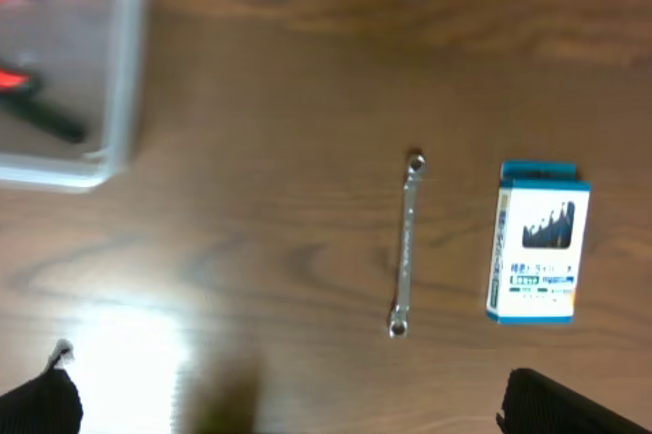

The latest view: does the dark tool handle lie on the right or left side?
Left.
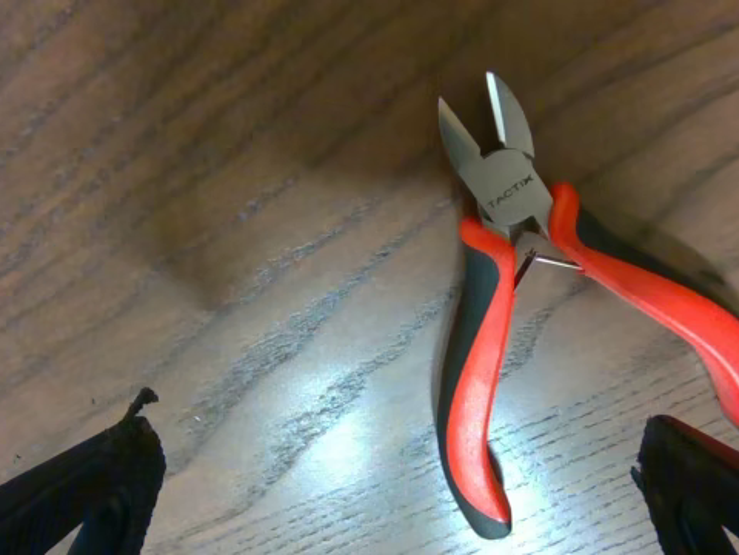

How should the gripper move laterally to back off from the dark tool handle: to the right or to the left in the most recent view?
Left.
